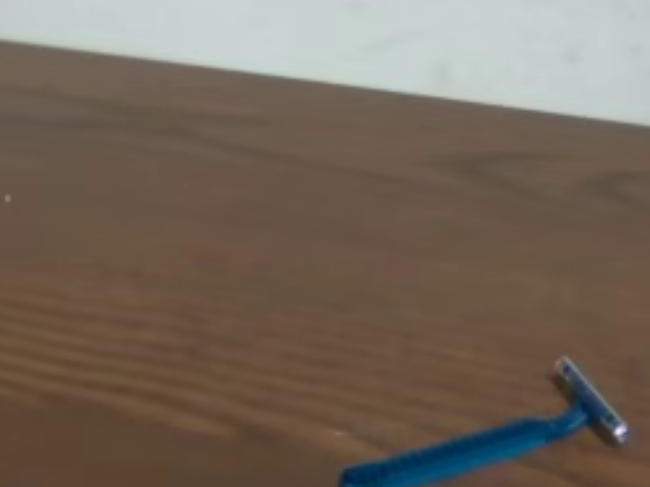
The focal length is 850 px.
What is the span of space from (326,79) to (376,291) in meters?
0.261

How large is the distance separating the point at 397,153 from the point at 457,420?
9.30 inches

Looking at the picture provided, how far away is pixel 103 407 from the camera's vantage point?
13.62 inches

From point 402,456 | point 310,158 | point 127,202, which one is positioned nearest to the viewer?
point 402,456

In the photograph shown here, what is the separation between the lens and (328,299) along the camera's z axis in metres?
0.409

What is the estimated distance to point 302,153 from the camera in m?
0.535

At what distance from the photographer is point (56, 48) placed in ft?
2.193

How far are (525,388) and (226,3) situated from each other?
15.06 inches

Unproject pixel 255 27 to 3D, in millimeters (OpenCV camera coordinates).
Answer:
(-48, -156, 622)

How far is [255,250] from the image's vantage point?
44.2cm

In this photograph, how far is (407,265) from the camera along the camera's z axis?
43.4 cm

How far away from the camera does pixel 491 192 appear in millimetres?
500

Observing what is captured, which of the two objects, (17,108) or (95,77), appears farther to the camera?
(95,77)

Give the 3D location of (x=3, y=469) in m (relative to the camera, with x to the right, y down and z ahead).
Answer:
(-0.113, 0.081, 0.319)

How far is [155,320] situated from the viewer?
393mm

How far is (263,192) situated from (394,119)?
0.436 feet

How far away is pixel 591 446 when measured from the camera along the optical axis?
328mm

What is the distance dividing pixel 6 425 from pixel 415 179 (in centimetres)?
26.7

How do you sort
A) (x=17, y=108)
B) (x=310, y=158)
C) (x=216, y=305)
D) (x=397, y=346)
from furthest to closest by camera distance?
(x=17, y=108), (x=310, y=158), (x=216, y=305), (x=397, y=346)

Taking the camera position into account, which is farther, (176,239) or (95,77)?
(95,77)

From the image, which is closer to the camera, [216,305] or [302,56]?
[216,305]

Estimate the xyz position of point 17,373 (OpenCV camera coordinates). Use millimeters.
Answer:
(-123, 52, 362)

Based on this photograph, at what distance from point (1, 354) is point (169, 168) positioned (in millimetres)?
174
